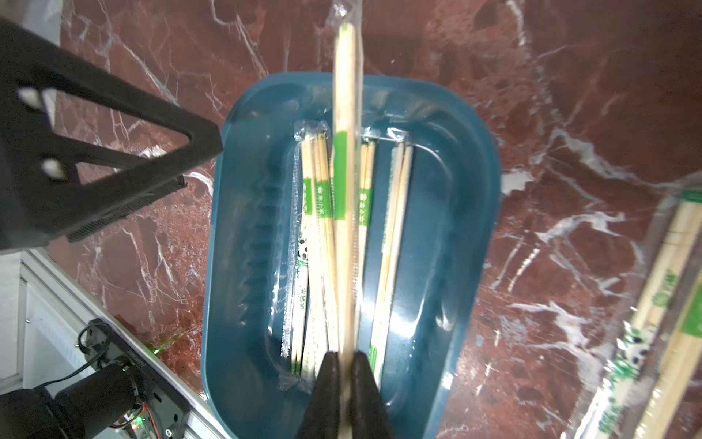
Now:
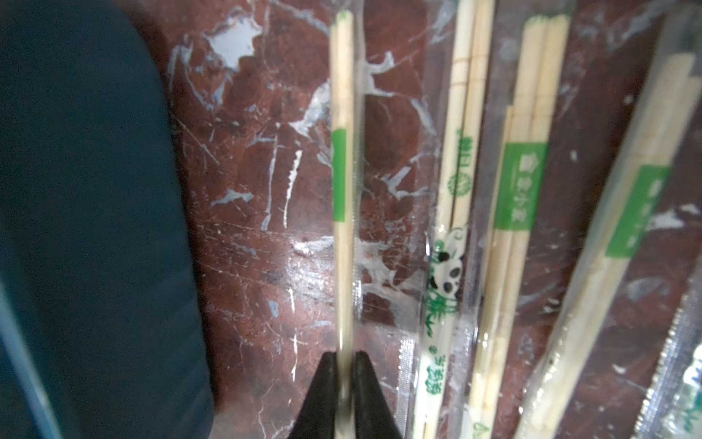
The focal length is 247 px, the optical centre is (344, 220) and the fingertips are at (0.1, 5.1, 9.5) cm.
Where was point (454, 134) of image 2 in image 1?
[663, 270]
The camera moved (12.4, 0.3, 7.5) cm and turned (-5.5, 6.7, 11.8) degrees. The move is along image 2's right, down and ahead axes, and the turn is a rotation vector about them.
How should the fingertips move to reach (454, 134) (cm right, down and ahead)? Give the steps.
Match in image 1: (663, 270)
Lens distortion: small
With the camera's turn undone = (663, 270) rotated by (5.5, -6.7, -11.8) degrees = (596, 186)
Shift in x = 596 - 454 = 142 px
Pixels from centre = 596 - 344 = 252 px
Depth = (focal length * move right - pixels from centre * move ahead) / shift = (247 * 12.4 - 252 * 7.5) / 142 = (3062.8 - 1890) / 142 = 1172.8 / 142 = 8.3 cm
Right of the camera ≈ 3.7 cm
Down from the camera ≈ -2.7 cm
Offset = (right, down, depth) - fingertips = (3.7, -2.7, 8.3) - (0.1, 5.1, 9.5) = (3.6, -7.8, -1.2) cm
Is that point where the fingertips would close? no
